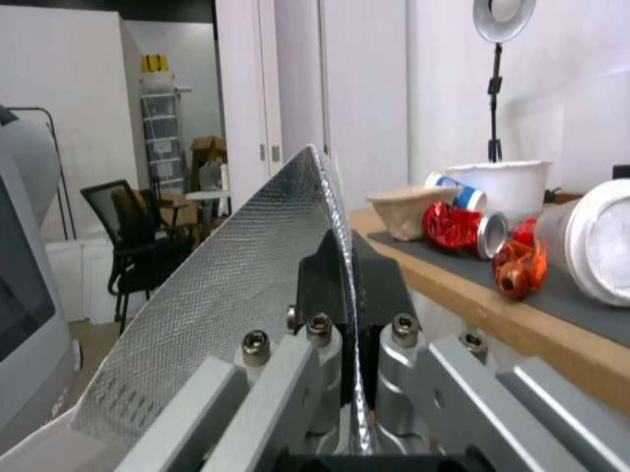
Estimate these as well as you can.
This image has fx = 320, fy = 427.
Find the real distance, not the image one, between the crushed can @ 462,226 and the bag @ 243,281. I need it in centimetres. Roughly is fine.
~40 centimetres.
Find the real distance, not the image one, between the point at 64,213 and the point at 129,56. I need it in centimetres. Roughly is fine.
~140 centimetres.
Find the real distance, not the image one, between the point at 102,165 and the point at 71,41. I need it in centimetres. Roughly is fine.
~91 centimetres.
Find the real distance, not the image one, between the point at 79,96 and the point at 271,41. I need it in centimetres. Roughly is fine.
~293 centimetres.
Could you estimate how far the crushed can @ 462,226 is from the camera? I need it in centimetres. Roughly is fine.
~48 centimetres.
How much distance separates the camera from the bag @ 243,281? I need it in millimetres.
~169 millimetres.
